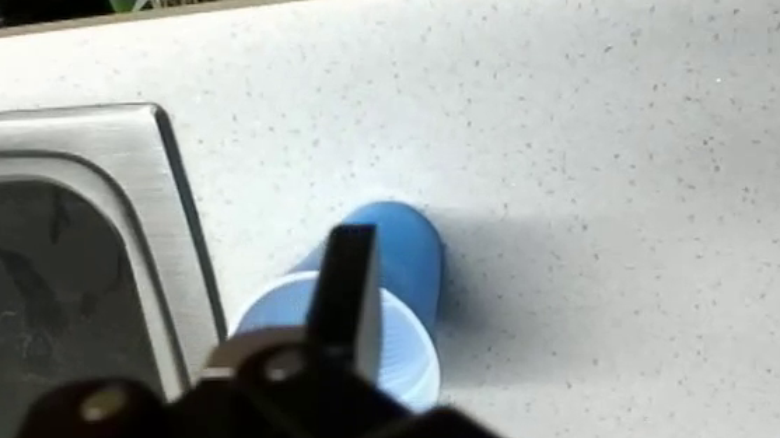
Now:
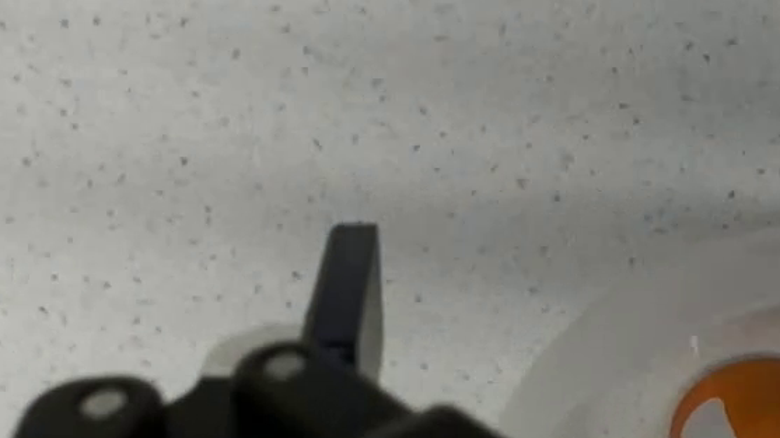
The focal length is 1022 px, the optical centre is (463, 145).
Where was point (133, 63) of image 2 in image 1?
[736, 322]
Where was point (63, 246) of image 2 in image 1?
[703, 426]
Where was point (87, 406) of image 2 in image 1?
on the gripper
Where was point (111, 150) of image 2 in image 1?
[726, 370]
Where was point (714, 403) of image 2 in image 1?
out of view
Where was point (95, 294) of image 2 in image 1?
out of view
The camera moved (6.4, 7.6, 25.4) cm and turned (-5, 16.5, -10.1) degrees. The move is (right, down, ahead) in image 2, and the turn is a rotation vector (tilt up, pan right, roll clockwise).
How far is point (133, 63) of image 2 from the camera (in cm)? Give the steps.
In image 1: (736, 322)
Lens distortion: small
Without the rotation = (736, 322) rotated by (5, -16.5, 10.1) degrees = (410, 245)
Shift in x = 410 − 133 = 277 px
Pixels from centre = 410 − 463 = -53 px
Depth = (focal length × move right − pixels from centre × move ahead) / shift = (1022 × 6.4 − (-53) × 25.4) / 277 = (6540.8 − (-1346.2)) / 277 = 7887 / 277 = 28.5 cm
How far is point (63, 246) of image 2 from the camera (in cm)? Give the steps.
In image 1: (703, 426)
Lens distortion: small
Without the rotation = (703, 426) rotated by (5, -16.5, 10.1) degrees = (361, 338)
Shift in x = 361 − 63 = 298 px
Pixels from centre = 361 − 463 = -102 px
Depth = (focal length × move right − pixels from centre × move ahead) / shift = (1022 × 6.4 − (-102) × 25.4) / 298 = (6540.8 − (-2590.8)) / 298 = 9131.6 / 298 = 30.6 cm
